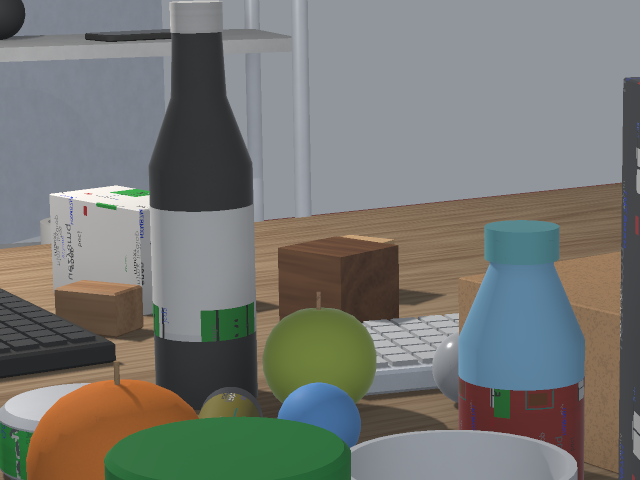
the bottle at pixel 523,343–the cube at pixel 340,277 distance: 477 mm.
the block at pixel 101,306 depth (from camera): 1200 mm.
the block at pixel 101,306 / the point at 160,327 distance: 189 mm.
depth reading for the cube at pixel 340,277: 1165 mm.
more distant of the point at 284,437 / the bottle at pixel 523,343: The bottle at pixel 523,343.
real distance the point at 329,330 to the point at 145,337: 256 mm.
